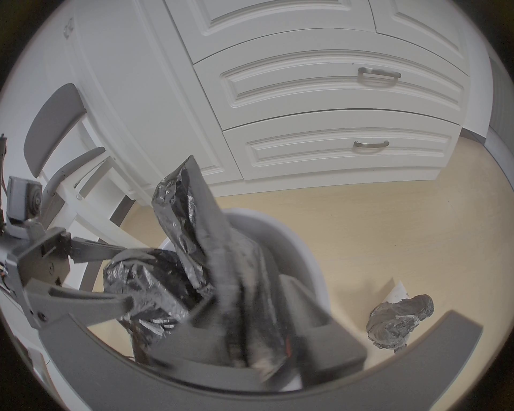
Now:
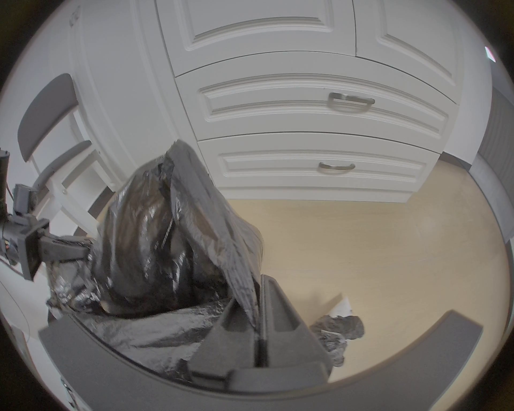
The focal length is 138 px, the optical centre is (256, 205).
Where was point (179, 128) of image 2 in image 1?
[201, 119]
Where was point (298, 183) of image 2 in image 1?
[332, 166]
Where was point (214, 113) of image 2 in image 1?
[240, 97]
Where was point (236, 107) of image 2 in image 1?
[264, 88]
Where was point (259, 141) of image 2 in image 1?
[290, 123]
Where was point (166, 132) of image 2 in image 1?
[187, 126]
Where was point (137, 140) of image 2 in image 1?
[154, 140]
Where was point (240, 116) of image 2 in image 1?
[269, 98]
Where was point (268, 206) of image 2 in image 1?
[302, 196]
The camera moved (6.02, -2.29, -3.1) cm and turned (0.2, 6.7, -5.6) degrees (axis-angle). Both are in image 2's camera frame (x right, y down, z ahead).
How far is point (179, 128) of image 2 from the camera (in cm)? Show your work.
In image 1: (201, 119)
Lens distortion: too large to triangulate
Estimated depth ~ 33.1 cm
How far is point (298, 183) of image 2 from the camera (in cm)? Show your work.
In image 1: (332, 166)
Lens distortion: too large to triangulate
Estimated depth ~ 43.6 cm
